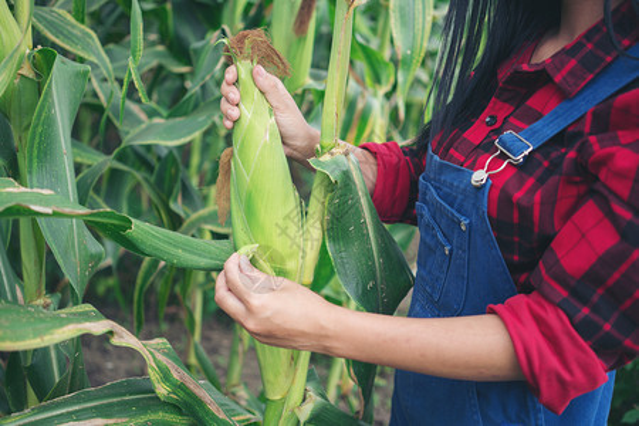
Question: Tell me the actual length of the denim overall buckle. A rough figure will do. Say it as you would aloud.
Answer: six centimetres

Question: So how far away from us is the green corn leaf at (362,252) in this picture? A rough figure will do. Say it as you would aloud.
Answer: eighty-seven centimetres

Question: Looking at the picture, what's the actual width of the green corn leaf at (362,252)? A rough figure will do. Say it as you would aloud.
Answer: seven centimetres

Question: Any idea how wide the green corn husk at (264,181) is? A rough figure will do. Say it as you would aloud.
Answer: six centimetres

